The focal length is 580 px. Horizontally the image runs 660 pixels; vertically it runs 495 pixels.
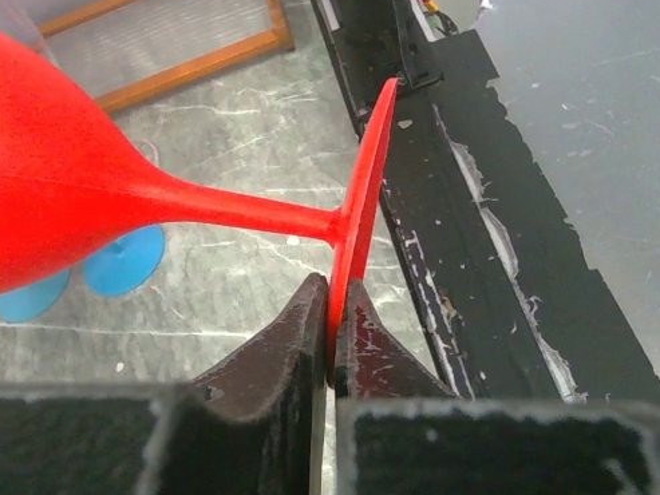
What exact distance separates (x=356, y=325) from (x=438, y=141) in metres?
0.368

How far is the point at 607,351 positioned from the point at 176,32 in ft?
1.744

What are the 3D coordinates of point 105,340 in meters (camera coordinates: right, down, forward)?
(-0.172, 0.071, 0.458)

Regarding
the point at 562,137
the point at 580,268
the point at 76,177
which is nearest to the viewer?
the point at 76,177

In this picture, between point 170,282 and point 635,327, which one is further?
point 170,282

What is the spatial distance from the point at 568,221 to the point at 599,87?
12.6cm

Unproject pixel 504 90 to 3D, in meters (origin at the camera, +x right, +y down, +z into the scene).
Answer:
(0.143, -0.129, 0.460)

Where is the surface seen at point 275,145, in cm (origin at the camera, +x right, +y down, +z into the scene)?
(-4.7, -9.0, 50.6)

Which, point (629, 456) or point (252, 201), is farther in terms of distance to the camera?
point (252, 201)

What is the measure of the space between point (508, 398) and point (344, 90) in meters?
0.299

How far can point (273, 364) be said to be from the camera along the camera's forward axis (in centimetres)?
9.2

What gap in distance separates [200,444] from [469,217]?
1.286ft

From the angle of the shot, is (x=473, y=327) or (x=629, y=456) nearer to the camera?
(x=629, y=456)

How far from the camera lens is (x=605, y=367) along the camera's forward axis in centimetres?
33.9

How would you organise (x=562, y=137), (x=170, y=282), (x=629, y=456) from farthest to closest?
(x=170, y=282) → (x=562, y=137) → (x=629, y=456)

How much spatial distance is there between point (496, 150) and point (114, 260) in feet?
1.054

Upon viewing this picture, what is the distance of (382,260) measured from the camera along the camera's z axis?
0.422 metres

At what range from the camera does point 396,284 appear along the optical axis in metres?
0.410

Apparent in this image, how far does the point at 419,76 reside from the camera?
19.02 inches

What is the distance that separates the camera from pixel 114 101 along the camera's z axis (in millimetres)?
577

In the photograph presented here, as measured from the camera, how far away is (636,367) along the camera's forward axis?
33.4 cm

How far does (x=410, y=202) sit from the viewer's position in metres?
0.437

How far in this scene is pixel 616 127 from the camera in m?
0.414
